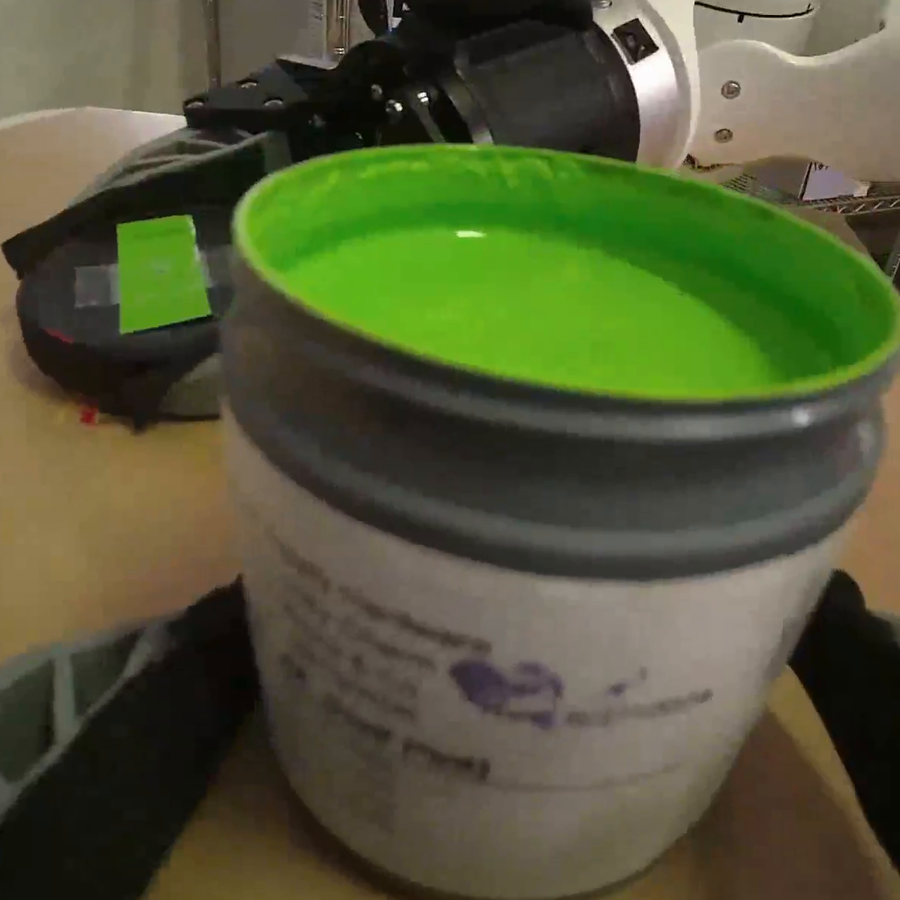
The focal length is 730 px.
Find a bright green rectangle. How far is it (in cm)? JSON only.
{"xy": [158, 265], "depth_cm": 18.5}
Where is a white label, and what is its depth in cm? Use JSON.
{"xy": [506, 735], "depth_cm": 6.7}
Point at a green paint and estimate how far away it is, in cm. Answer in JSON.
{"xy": [759, 311], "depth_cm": 9.4}
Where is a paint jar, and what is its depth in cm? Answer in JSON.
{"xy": [552, 431], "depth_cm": 5.2}
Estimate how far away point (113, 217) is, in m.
0.198
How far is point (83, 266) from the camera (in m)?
0.181
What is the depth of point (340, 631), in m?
0.066
